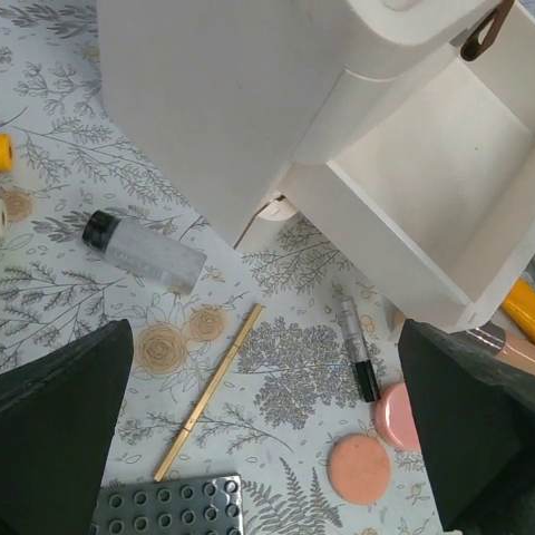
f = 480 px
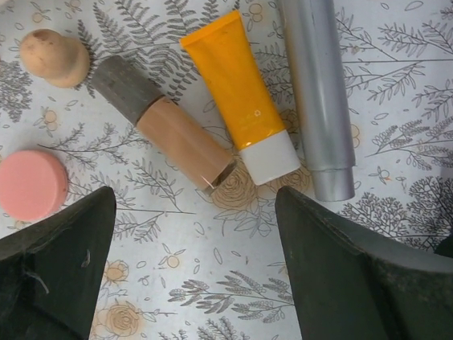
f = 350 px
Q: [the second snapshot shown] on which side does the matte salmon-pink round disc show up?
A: left
